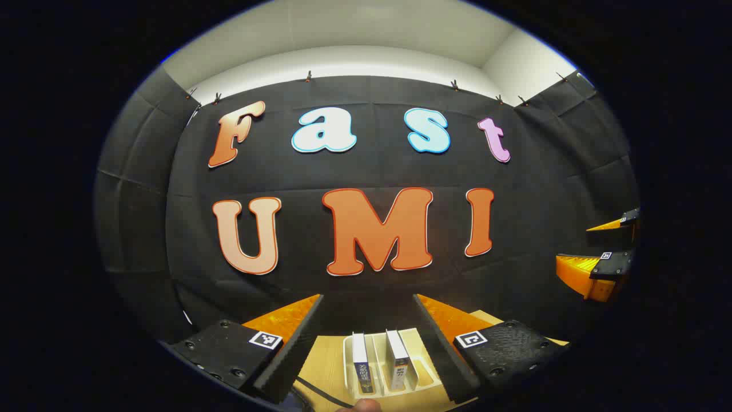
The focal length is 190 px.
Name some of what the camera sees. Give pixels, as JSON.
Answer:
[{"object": "black cable", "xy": [324, 395]}, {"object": "white slotted rack", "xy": [426, 375]}]

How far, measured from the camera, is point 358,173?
2.051 feet

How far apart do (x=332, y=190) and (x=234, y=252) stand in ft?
1.609

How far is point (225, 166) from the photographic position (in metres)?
0.584

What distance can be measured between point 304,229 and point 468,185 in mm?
666

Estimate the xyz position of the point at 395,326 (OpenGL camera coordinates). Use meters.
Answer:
(0.137, -0.573, -0.652)

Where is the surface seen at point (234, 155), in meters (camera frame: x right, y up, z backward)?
(-0.532, 0.264, -0.582)

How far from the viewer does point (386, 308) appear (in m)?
0.645

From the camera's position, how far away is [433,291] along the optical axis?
2.146 ft

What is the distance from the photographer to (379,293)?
0.638m

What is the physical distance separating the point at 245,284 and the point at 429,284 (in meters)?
0.768

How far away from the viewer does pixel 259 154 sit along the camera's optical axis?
0.598m

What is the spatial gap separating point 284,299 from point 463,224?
80.3 cm

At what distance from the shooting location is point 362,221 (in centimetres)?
61.6

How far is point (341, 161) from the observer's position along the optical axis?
62.2 centimetres
